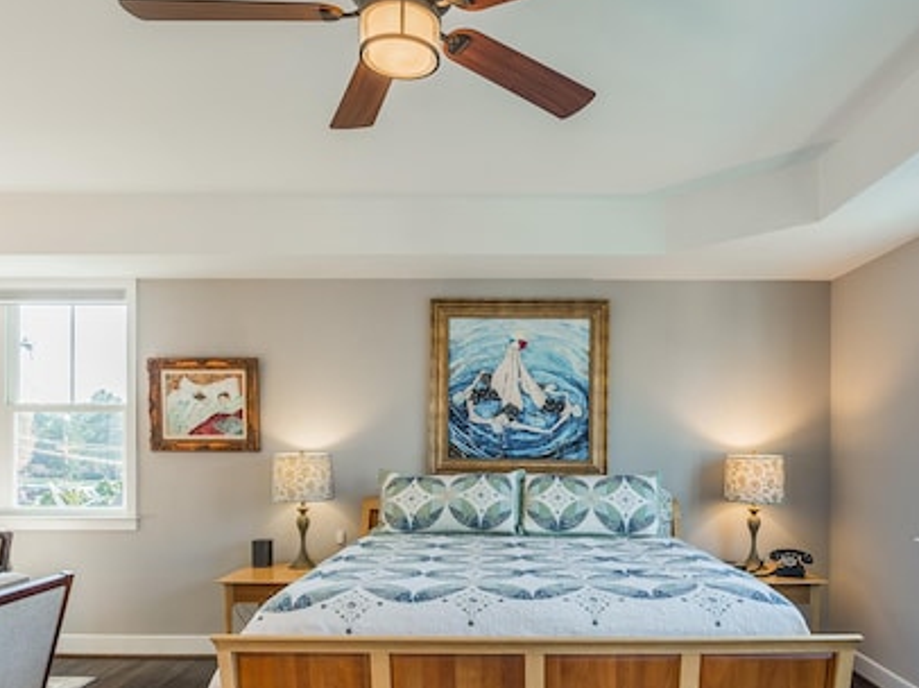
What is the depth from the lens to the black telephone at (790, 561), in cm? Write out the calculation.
Edges: (767, 560), (813, 563)
True size parallel to the image plane ≈ 26.1 cm
Size in pixels = √((813 − 767)² + (563 − 560)²) = 46 px
Focal length ≈ 670 px
Depth = focal length × true size ÷ size in pixels = 670 × 26.1 ÷ 46 = 380.2 cm
